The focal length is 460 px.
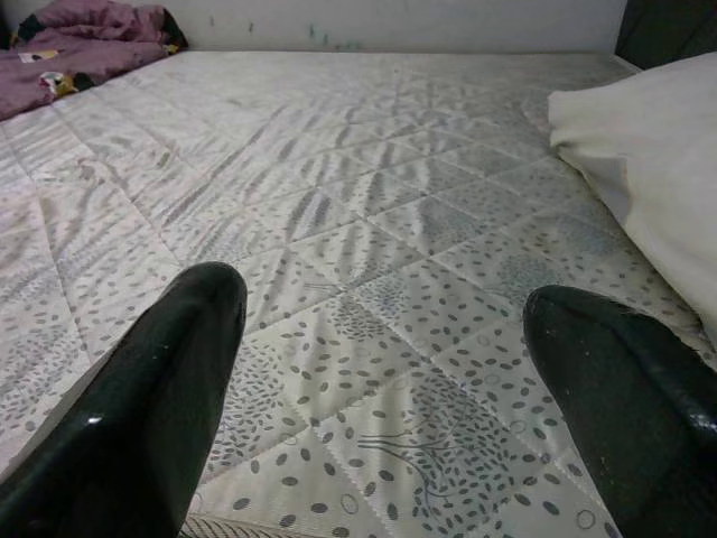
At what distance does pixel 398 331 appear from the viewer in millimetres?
350

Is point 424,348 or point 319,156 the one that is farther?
point 319,156

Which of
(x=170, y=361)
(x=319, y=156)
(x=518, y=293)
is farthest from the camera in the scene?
(x=319, y=156)

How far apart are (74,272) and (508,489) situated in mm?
405

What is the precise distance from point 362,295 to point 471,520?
0.639 ft

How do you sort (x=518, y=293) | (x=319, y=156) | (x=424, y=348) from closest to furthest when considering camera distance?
(x=424, y=348) < (x=518, y=293) < (x=319, y=156)

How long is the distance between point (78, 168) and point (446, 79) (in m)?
0.766

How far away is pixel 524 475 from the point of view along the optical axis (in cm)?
25.4

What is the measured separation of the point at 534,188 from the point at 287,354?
392mm

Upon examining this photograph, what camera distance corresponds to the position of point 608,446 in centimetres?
7.3

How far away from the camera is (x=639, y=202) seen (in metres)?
0.432

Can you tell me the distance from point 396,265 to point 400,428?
177 mm

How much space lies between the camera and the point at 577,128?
1.969 ft

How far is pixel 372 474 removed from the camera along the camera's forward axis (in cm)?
25.4

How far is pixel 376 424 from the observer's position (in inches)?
11.05

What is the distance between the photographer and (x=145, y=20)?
125.9cm

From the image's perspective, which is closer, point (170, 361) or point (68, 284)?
point (170, 361)

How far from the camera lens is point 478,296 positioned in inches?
15.23

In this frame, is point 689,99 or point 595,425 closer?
point 595,425

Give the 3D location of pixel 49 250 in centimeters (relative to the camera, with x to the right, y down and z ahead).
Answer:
(-31.2, -1.8, 45.5)

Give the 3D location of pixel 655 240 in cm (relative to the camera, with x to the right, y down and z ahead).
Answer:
(25.7, -2.4, 39.3)

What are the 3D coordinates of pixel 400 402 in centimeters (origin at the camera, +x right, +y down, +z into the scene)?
(2.6, 8.7, 29.4)

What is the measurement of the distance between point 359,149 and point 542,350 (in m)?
0.608
